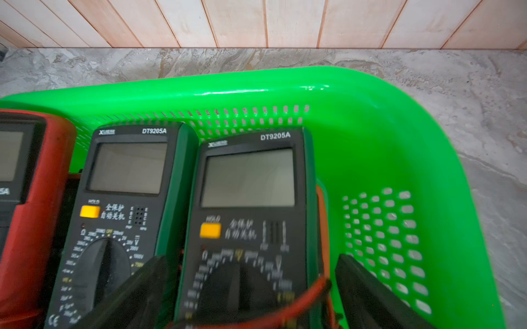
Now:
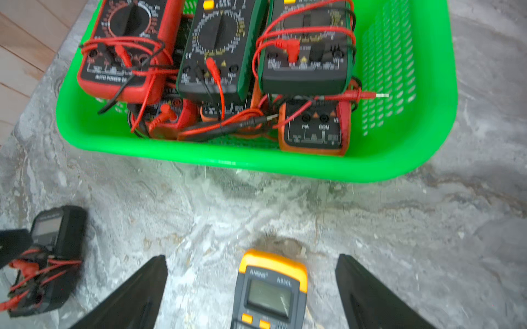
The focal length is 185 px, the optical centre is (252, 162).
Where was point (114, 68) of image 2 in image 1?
out of view
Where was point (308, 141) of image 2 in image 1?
out of view
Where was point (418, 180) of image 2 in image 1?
out of view
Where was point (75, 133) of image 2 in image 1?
out of view
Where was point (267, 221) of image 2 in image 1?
out of view
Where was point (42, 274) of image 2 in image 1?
out of view
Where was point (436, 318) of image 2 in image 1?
out of view
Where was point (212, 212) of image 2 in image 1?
out of view
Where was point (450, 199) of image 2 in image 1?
out of view
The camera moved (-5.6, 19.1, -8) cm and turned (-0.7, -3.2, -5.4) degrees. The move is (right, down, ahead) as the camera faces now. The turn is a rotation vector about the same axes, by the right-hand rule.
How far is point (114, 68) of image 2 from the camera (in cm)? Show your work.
Match in image 1: out of view, so can't triangulate
Estimated depth ≈ 19.6 cm
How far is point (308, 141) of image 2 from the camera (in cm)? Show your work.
Match in image 1: out of view, so can't triangulate
Estimated depth ≈ 20.0 cm
